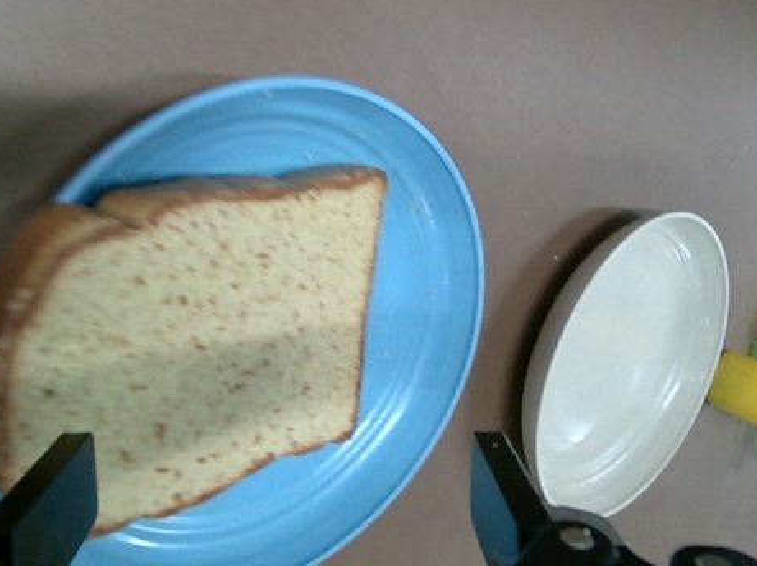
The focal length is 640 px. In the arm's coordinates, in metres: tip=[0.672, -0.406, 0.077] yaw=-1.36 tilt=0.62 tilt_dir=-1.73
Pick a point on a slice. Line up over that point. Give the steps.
Slice: pixel (179, 320)
Spot straight below the gripper: (217, 374)
Offset right in the picture: about -0.011 m
Offset up in the picture: about 0.022 m
Picture right, in the arm's axes = (cos(yaw), sin(yaw)) = (cos(-1.36), sin(-1.36)) = (0.209, -0.978)
Picture up, in the arm's axes = (-sin(yaw), cos(yaw)) = (0.978, 0.209)
Move = offset right * picture right + offset up * picture up = -0.011 * (0.209, -0.978) + 0.022 * (0.978, 0.209) = (0.019, 0.015) m
Goal = tip + move = (0.672, -0.406) + (0.019, 0.015) = (0.691, -0.391) m
Length of the move = sqrt(0.019^2 + 0.015^2) = 0.024 m
Lined up before the move (within 0.02 m)? 0.024 >= 0.02, so no
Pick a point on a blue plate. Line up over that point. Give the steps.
Blue plate: pixel (271, 527)
Spot straight below the gripper: (217, 374)
Offset right in the picture: about 0.026 m
Offset up in the picture: about -0.093 m
Picture right, in the arm's axes = (cos(yaw), sin(yaw)) = (cos(-1.36), sin(-1.36)) = (0.209, -0.978)
Picture up, in the arm's axes = (-sin(yaw), cos(yaw)) = (0.978, 0.209)
Move = offset right * picture right + offset up * picture up = 0.026 * (0.209, -0.978) + (-0.093) * (0.978, 0.209) = (-0.086, -0.045) m
Goal = tip + move = (0.672, -0.406) + (-0.086, -0.045) = (0.586, -0.451) m
Length of the move = sqrt((-0.086)^2 + (-0.045)^2) = 0.097 m
Lined up before the move (within 0.02 m)? 0.097 >= 0.02, so no
